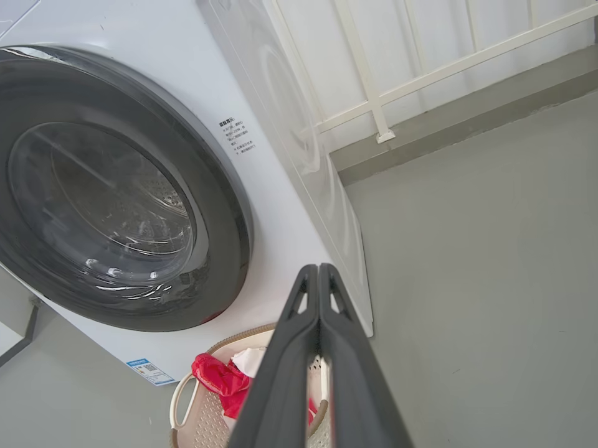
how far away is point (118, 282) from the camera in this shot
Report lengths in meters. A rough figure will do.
around 0.60m
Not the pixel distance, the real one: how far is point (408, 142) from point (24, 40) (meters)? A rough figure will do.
around 1.15m
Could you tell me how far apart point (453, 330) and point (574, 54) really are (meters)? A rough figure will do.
around 1.35m
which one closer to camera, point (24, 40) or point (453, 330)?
point (24, 40)
